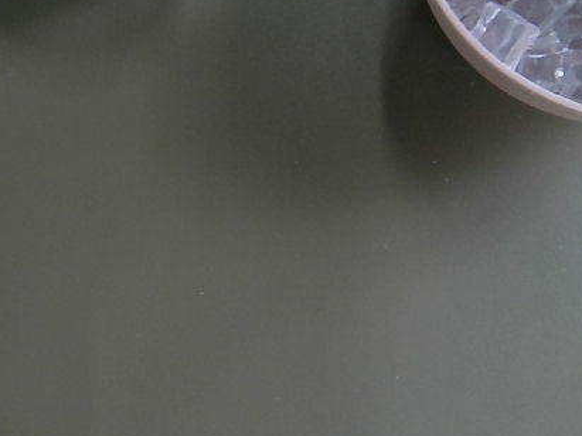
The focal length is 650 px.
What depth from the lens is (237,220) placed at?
1.217 feet

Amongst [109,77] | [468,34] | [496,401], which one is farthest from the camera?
[109,77]

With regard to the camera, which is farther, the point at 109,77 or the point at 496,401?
the point at 109,77

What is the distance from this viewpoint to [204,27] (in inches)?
14.88

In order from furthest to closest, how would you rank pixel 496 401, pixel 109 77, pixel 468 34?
pixel 109 77 → pixel 496 401 → pixel 468 34

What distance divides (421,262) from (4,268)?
237 mm

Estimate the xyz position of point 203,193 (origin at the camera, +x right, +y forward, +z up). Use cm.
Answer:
(-5.0, 37.3, 1.4)

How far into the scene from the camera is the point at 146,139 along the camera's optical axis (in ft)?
1.234

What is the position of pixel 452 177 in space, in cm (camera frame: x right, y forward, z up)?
(8.9, 36.4, 2.2)

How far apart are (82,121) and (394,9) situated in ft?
0.630

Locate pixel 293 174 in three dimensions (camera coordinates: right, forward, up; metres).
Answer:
(0.002, 0.370, 0.025)

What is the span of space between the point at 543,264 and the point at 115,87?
10.22 inches

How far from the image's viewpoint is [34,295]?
373 mm

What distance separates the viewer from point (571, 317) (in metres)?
0.356

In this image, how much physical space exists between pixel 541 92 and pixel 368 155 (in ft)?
0.407

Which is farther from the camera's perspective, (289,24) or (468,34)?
(289,24)

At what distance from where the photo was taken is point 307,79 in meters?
0.373

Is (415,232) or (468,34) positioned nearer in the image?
(468,34)

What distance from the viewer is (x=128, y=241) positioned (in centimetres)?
37.3

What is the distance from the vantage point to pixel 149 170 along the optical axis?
37.5 cm

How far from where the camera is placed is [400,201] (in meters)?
0.365

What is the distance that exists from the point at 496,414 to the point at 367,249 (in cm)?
10.7
